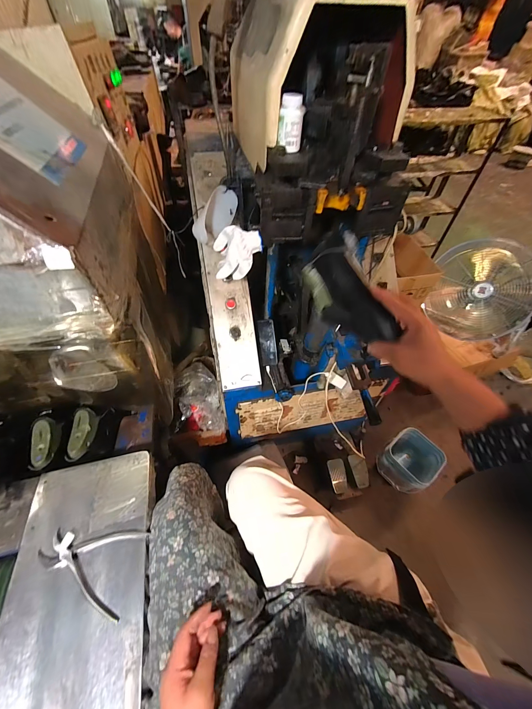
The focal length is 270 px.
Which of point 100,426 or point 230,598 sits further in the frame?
point 100,426

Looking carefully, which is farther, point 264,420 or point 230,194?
point 264,420

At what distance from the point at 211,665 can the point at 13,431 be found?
0.647 metres

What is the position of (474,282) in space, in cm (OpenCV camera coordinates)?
(104.3, -36.2, 136.9)

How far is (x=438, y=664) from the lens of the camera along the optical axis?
235 millimetres

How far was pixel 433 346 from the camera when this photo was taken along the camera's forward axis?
1.139ft

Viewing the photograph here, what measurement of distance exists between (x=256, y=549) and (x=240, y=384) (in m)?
0.442

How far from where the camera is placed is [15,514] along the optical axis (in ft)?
1.762

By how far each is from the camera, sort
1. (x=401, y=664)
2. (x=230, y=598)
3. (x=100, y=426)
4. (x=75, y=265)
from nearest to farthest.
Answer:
(x=401, y=664) < (x=75, y=265) < (x=230, y=598) < (x=100, y=426)

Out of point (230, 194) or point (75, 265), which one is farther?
point (230, 194)

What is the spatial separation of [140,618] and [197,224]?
0.853 metres

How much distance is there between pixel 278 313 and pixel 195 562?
2.955 feet

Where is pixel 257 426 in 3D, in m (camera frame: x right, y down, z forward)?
(-0.032, 0.288, 1.089)

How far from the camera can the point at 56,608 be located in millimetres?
446

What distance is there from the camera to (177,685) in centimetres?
33.1

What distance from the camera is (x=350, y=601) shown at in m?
0.405

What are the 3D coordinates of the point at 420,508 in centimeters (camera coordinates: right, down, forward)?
(64.5, 64.3, 114.3)

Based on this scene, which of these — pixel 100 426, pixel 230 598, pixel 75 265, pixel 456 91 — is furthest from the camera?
pixel 456 91

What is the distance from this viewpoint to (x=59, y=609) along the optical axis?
1.461 feet

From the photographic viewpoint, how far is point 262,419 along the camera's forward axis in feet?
3.419

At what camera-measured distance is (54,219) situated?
371mm

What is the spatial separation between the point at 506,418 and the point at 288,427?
88.9 centimetres

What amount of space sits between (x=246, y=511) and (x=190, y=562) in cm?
14.6
